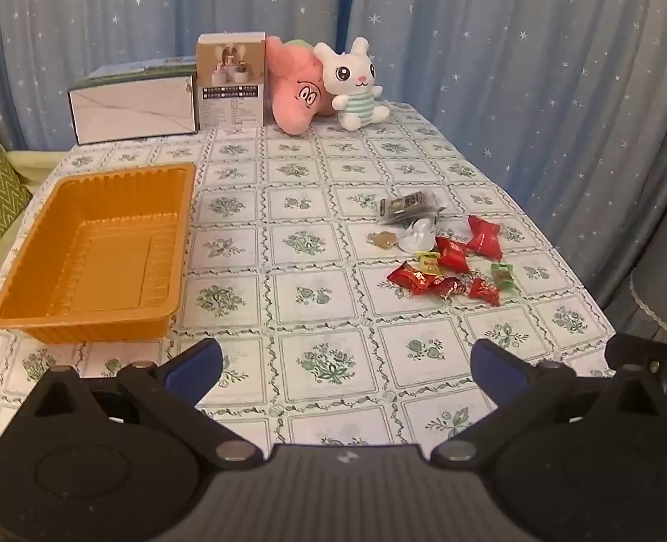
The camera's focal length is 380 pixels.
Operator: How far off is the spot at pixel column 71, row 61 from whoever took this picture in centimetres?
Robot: Around 86 centimeters.
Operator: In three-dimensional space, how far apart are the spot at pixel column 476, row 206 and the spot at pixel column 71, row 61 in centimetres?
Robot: Around 124 centimeters.
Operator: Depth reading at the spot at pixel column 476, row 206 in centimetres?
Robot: Around 58 centimeters.
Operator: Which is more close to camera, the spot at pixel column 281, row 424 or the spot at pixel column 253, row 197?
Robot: The spot at pixel column 281, row 424.
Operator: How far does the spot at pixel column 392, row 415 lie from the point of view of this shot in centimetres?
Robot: Around 32 centimeters.
